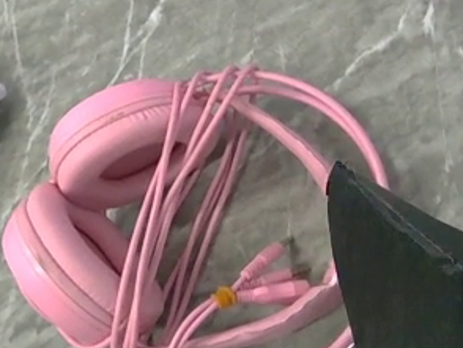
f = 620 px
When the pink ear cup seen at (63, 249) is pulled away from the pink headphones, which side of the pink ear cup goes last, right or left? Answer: right
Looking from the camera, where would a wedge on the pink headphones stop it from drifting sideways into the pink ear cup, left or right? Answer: left
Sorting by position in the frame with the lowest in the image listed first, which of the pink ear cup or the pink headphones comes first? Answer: the pink ear cup
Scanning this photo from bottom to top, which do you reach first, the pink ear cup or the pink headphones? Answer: the pink ear cup
